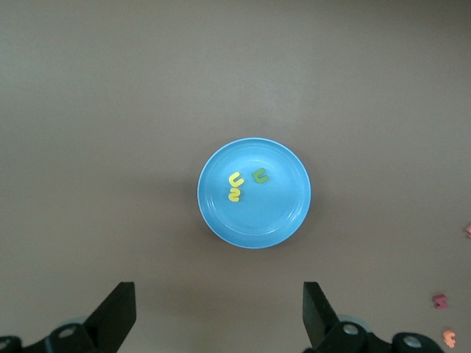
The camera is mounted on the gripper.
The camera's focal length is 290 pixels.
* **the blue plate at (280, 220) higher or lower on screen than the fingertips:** higher
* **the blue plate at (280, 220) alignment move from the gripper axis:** 9 cm to the right; 4 cm down
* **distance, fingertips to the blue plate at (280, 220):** 37 cm
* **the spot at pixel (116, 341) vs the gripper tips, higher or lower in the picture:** lower
